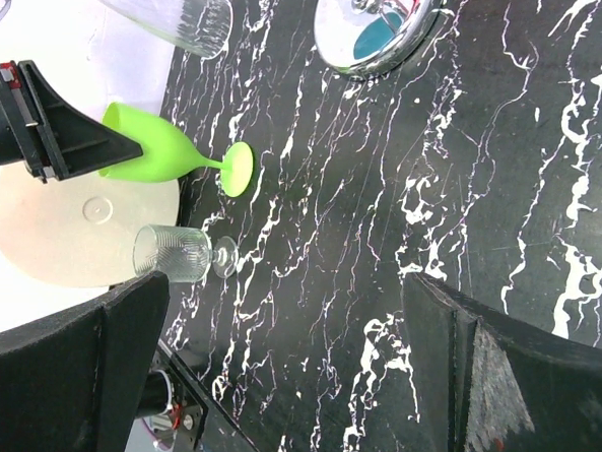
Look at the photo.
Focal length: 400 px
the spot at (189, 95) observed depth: 26.3 in
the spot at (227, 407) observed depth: 20.0 in
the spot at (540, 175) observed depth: 10.8 in
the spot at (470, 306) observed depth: 4.1 in
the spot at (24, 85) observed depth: 12.9 in
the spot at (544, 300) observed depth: 10.5 in
